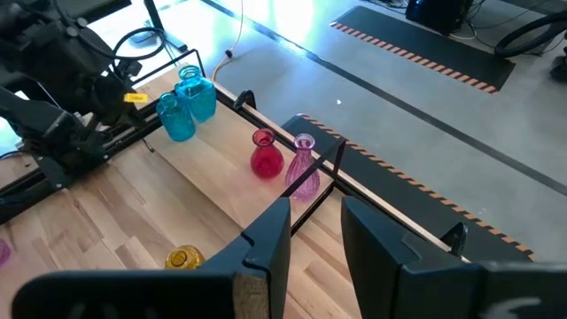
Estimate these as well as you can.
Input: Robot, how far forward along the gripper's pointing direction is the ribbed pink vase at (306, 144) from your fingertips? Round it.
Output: 35 cm.
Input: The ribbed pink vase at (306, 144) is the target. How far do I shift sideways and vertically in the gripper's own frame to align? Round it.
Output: 1 cm to the right / 9 cm down.
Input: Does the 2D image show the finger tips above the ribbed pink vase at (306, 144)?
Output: No.
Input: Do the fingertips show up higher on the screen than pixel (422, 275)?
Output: Yes.
